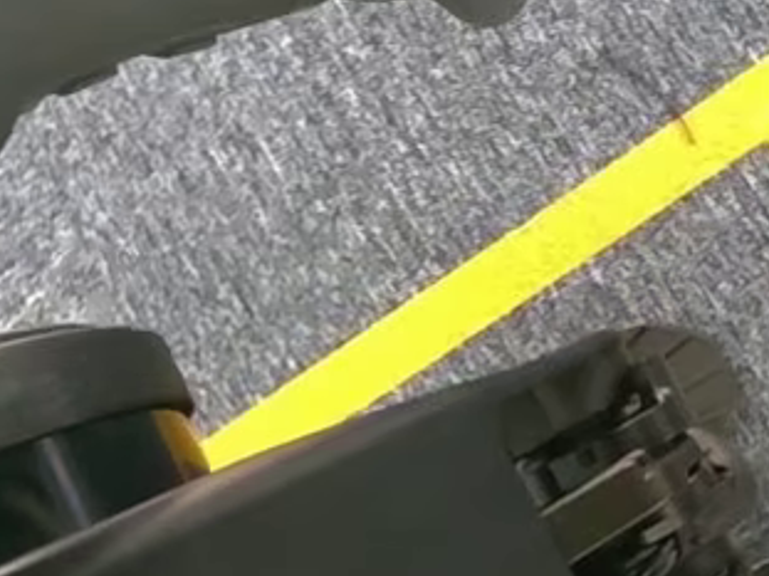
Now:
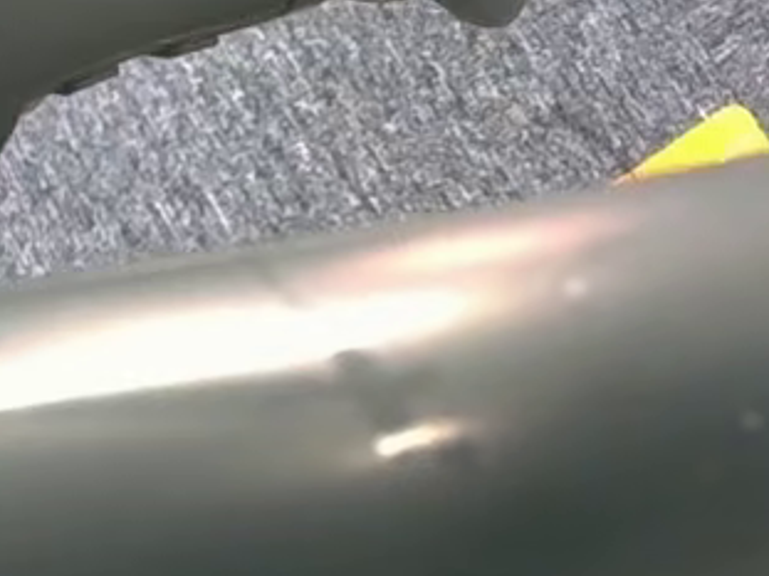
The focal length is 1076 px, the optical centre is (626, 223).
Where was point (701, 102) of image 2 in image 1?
[752, 45]
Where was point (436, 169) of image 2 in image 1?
[483, 115]
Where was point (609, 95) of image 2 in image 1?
[657, 38]
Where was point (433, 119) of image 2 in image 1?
[480, 65]
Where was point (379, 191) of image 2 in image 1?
[427, 138]
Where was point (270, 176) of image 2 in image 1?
[320, 123]
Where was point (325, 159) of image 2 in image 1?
[373, 105]
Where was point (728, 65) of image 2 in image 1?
out of view
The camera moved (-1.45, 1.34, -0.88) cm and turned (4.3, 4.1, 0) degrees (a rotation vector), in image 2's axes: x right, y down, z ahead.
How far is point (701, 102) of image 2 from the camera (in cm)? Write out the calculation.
Match in image 1: (752, 45)
Lens distortion: small
With the camera's turn undone = (752, 45) rotated by (-4.3, -4.1, 0) degrees = (674, 128)
Disparity in x = 674 − 701 = -27 px
Pixels from centre = 674 − 626 = 48 px
Depth = (focal length × move right − pixels from centre × move ahead) ÷ disparity = (1076 × (-1.45) − 48 × (-0.88)) ÷ (-27) = (-1560.2 − (-42.24)) ÷ (-27) = -1517.96 ÷ (-27) = 56.2 cm
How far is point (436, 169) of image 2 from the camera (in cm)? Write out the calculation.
Match in image 1: (483, 115)
Lens distortion: small
With the camera's turn undone = (483, 115) rotated by (-4.3, -4.1, 0) degrees = (405, 195)
Disparity in x = 405 − 436 = -31 px
Pixels from centre = 405 − 626 = -221 px
Depth = (focal length × move right − pixels from centre × move ahead) ÷ disparity = (1076 × (-1.45) − (-221) × (-0.88)) ÷ (-31) = (-1560.2 − 194.48) ÷ (-31) = -1754.68 ÷ (-31) = 56.6 cm
